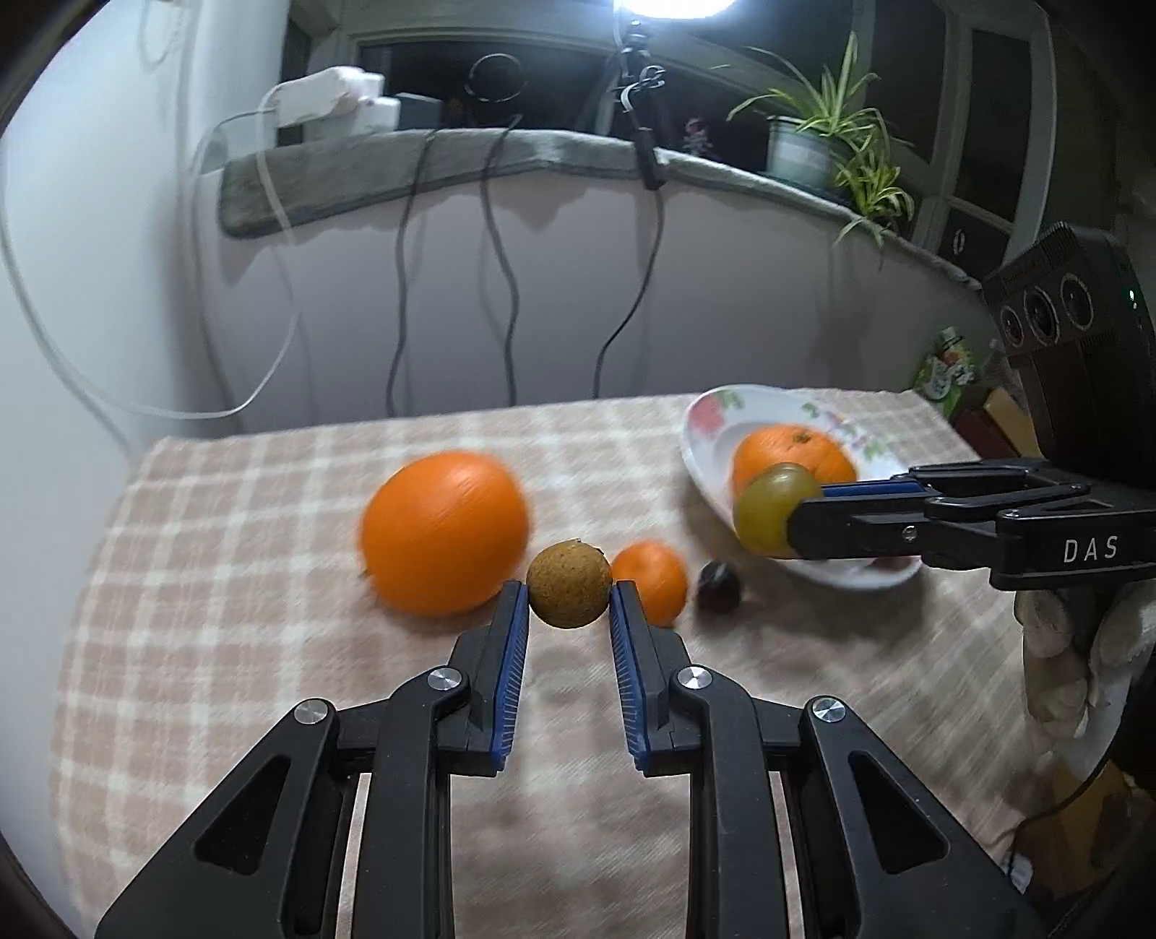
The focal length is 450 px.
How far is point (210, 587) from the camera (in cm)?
16.6
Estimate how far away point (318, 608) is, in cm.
17.3
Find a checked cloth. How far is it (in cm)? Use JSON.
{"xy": [290, 576], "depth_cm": 18.2}
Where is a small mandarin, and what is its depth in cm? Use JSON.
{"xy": [654, 580], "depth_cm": 17.4}
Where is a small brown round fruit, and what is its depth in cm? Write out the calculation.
Pixel: (568, 583)
Endpoints: (563, 541), (576, 628)
Span in pixels = sqrt((576 - 563)^2 + (628 - 541)^2) = 88 px
Actual span ≈ 2.5 cm
Depth = focal length * actual span / span in pixels = 450 * 2.5 / 88 = 12.8 cm
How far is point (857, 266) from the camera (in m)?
0.510
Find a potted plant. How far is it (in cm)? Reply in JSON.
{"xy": [815, 138], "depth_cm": 40.8}
